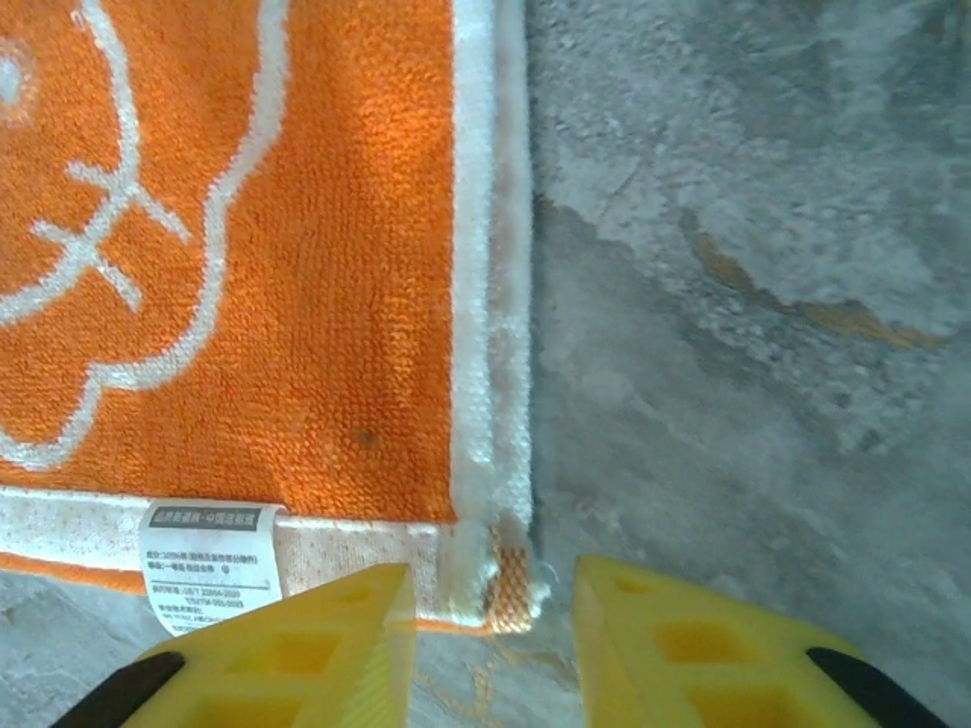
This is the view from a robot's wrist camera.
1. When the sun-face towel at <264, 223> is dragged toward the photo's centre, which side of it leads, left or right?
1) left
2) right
2
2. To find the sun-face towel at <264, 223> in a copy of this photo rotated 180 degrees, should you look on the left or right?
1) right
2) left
1
